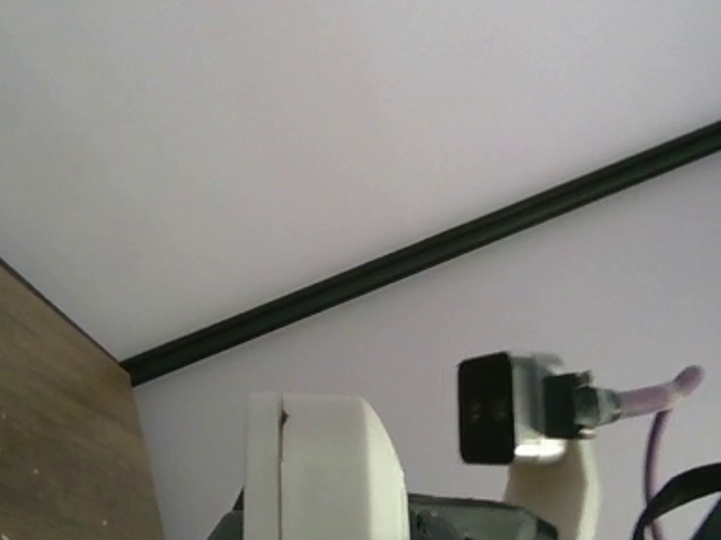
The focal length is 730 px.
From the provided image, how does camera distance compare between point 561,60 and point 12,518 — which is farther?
point 561,60

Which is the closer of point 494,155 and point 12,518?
point 12,518

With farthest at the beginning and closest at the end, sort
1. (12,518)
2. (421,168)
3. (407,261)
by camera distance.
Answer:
(407,261) → (421,168) → (12,518)

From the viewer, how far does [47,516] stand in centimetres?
56.7

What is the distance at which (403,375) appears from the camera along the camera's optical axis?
3.013 ft

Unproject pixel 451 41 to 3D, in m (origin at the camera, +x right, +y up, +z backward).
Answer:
(0.087, 0.220, -0.715)

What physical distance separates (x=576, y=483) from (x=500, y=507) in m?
0.047

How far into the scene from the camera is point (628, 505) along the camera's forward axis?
0.802 m

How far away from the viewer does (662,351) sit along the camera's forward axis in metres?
0.890

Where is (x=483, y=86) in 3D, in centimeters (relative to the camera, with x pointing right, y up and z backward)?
(12.9, 19.3, -78.2)

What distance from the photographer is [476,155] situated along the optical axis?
875mm

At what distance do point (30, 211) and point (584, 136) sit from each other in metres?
0.649

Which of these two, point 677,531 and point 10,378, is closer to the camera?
point 10,378

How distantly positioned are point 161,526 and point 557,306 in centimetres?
55.0

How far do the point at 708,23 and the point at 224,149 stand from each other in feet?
1.835

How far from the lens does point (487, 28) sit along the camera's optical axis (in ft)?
2.360

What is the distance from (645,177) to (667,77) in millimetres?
161

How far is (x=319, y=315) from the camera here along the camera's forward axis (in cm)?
97.9

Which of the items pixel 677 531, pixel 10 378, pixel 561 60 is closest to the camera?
pixel 10 378

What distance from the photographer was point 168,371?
0.953 metres

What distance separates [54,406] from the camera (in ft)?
2.173

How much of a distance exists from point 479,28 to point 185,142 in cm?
30.3

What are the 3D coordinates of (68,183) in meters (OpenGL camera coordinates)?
(-0.275, 0.081, -0.676)
